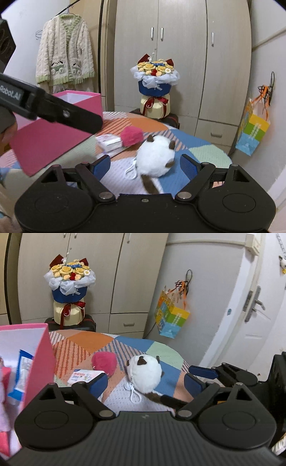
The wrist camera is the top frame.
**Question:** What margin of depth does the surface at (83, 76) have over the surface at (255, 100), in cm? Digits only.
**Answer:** 56.5

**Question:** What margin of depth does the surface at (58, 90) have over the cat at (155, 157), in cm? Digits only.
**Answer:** 75.9

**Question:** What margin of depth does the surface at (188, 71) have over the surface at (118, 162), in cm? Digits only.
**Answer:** 55.8

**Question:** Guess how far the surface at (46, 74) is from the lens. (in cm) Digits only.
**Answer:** 75.8

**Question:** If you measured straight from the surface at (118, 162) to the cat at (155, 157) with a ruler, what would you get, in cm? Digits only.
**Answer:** 9.8

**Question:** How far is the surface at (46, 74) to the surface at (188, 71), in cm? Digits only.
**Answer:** 106.8

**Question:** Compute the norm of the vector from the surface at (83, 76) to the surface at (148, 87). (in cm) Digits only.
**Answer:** 73.3

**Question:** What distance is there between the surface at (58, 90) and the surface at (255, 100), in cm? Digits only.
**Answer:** 145.8

